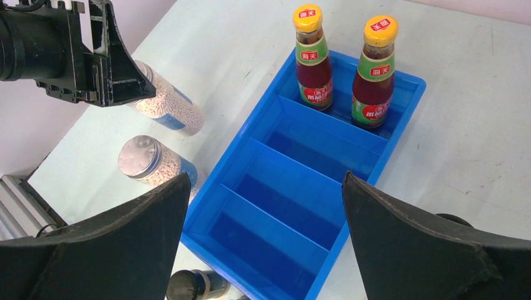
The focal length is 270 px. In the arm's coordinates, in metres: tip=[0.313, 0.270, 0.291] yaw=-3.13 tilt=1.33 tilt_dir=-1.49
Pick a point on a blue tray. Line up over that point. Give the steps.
Blue tray: at (266, 229)
Spot straight below the gripper: (315, 236)
Offset right in the picture ~ -0.073 m
Offset up in the picture ~ 0.013 m
Picture right, in the arm's axes = (cos(yaw), sin(yaw)) = (cos(-3.13), sin(-3.13)) = (-1.000, -0.012)
Picture up, in the arm's axes = (-sin(yaw), cos(yaw)) = (0.012, -1.000)
Move = offset right * picture right + offset up * picture up = -0.073 * (-1.000, -0.012) + 0.013 * (0.012, -1.000) = (0.073, -0.012) m
Target = tip + move = (0.313, 0.270) + (0.073, -0.012) = (0.386, 0.258) m
Length of the move = sqrt(0.073**2 + (-0.012)**2) = 0.074 m
Lined up already (within 0.02 m)? 0.074 >= 0.02, so no
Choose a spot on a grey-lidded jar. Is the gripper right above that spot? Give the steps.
Grey-lidded jar: at (170, 109)
Spot straight below the gripper: (315, 236)
Offset right in the picture ~ -0.180 m
Offset up in the picture ~ 0.167 m
Picture right, in the arm's axes = (cos(yaw), sin(yaw)) = (cos(-3.13), sin(-3.13)) = (-1.000, -0.012)
Picture up, in the arm's axes = (-sin(yaw), cos(yaw)) = (0.012, -1.000)
Move = offset right * picture right + offset up * picture up = -0.180 * (-1.000, -0.012) + 0.167 * (0.012, -1.000) = (0.182, -0.165) m
Target = tip + move = (0.313, 0.270) + (0.182, -0.165) = (0.495, 0.105) m
Length of the move = sqrt(0.182**2 + (-0.165)**2) = 0.246 m
Lined up (within 0.02 m)? 0.246 >= 0.02, so no
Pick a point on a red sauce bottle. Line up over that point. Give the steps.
Red sauce bottle: at (314, 65)
Spot straight below the gripper: (315, 236)
Offset right in the picture ~ 0.027 m
Offset up in the picture ~ 0.198 m
Picture right, in the arm's axes = (cos(yaw), sin(yaw)) = (cos(-3.13), sin(-3.13)) = (-1.000, -0.012)
Picture up, in the arm's axes = (-sin(yaw), cos(yaw)) = (0.012, -1.000)
Move = offset right * picture right + offset up * picture up = 0.027 * (-1.000, -0.012) + 0.198 * (0.012, -1.000) = (-0.025, -0.198) m
Target = tip + move = (0.313, 0.270) + (-0.025, -0.198) = (0.288, 0.072) m
Length of the move = sqrt((-0.025)**2 + (-0.198)**2) = 0.200 m
Lined up already (within 0.02 m)? 0.200 >= 0.02, so no
